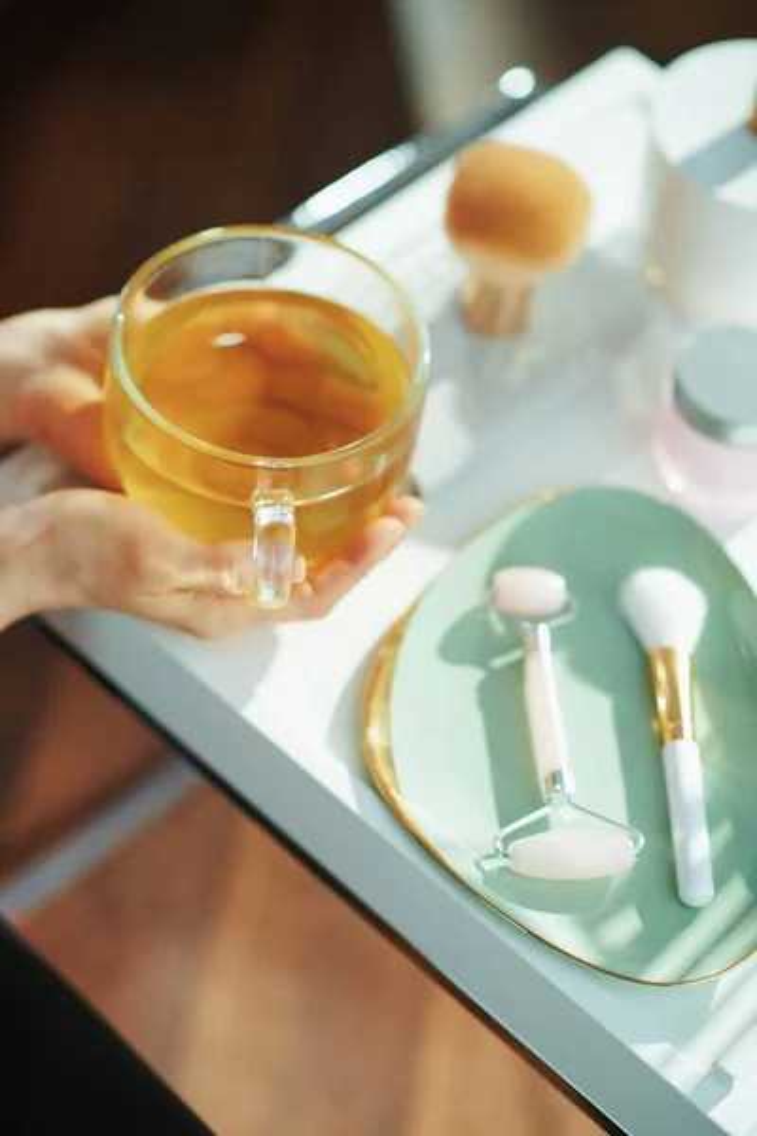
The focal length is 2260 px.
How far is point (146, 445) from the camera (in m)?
0.889
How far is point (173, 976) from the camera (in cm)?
125.4
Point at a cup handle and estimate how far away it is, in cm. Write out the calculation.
Position in the image: (273, 548)
Endpoints: (271, 608), (273, 489)
Span in the image = √((273 − 271)² + (608 − 489)²) = 119 px
Physical span ≈ 4.5 cm
Depth = focal length × physical span ÷ span in the image = 2260 × 4.5 ÷ 119 = 85.5 cm
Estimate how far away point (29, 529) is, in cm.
91.8
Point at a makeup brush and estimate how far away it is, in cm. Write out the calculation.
Position in the image: (672, 686)
Endpoints: (657, 568), (699, 905)
Span in the image = √((699 − 657)² + (905 − 568)²) = 340 px
Physical span ≈ 13.8 cm
Depth = focal length × physical span ÷ span in the image = 2260 × 13.8 ÷ 340 = 91.7 cm
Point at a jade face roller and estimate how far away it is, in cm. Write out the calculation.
Position in the image: (561, 809)
Endpoints: (523, 567), (572, 877)
Span in the image = √((572 − 523)² + (877 − 567)²) = 314 px
Physical span ≈ 12.3 cm
Depth = focal length × physical span ÷ span in the image = 2260 × 12.3 ÷ 314 = 88.5 cm
